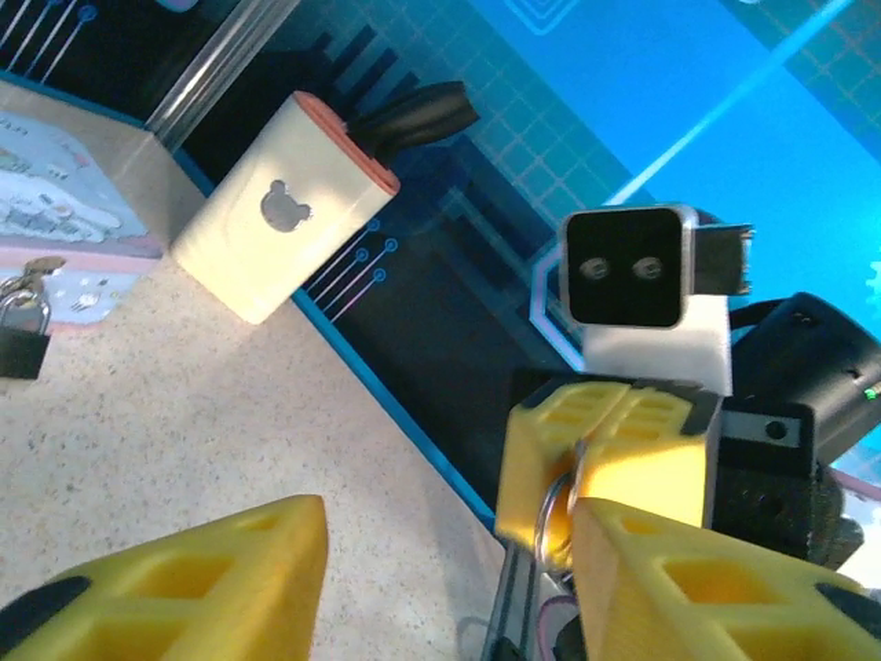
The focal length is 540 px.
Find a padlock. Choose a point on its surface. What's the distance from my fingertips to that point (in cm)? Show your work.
Where the fingertips would meet: pixel (447, 526), depth ≈ 9.3 cm
Padlock: pixel (22, 347), depth ≈ 30.0 cm
Forward = object depth − fingertip depth = 30.0 − 9.3 = 20.7 cm
Right of the fingertips ≈ -23.8 cm
Down from the fingertips ≈ -2.4 cm
Distance = √(forward² + right² + down²) = √(20.7² + (-23.8)² + (-2.4)²) = 31.6 cm
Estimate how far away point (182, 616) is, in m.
0.057
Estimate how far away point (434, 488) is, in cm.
61.6
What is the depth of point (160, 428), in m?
0.366
